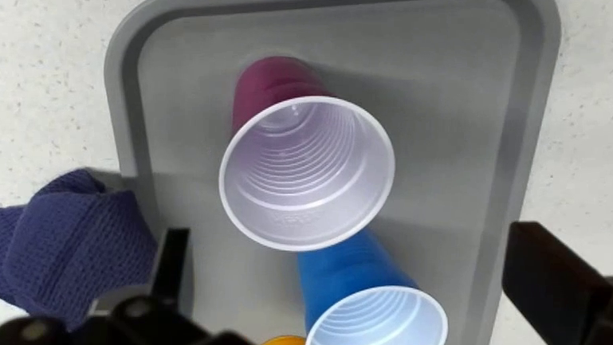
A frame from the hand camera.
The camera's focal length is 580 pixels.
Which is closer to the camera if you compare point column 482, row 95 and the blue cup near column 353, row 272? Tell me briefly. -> Going with the blue cup near column 353, row 272.
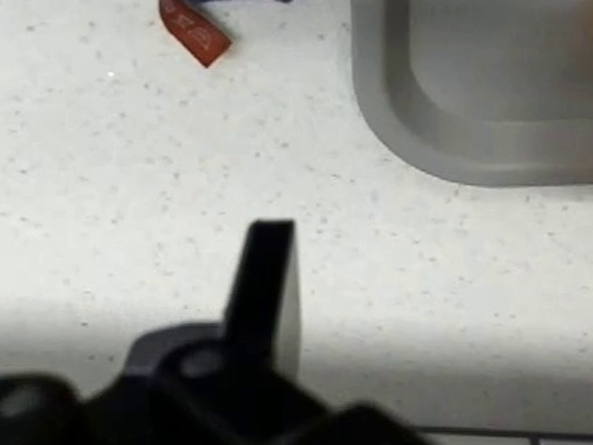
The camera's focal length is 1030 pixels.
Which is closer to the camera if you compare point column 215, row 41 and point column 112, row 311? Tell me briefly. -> Going with point column 215, row 41.
